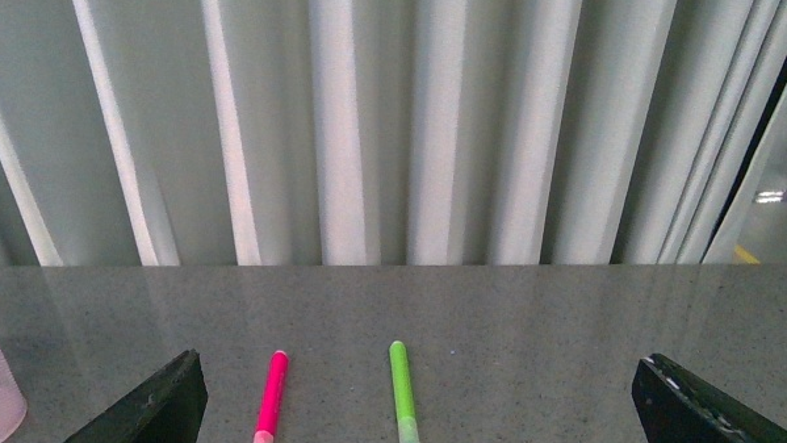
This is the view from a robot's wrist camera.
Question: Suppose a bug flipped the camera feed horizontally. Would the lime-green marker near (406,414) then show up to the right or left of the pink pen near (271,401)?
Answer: left

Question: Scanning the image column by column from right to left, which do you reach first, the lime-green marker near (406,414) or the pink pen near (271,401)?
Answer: the lime-green marker

